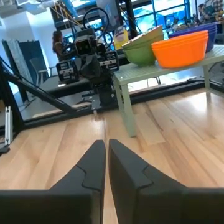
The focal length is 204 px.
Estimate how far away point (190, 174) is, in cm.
34.3
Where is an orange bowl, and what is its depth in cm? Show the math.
Position in the image: (180, 48)
Endpoints: (178, 36), (186, 66)
Size in pixels = √((186 - 178)² + (66 - 36)²) = 31 px
Physical size ≈ 7.0 cm
Depth = focal length · physical size / size in pixels = 204 · 7.0 / 31 = 46.1 cm
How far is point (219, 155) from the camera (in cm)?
37.0
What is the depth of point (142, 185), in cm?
6.2
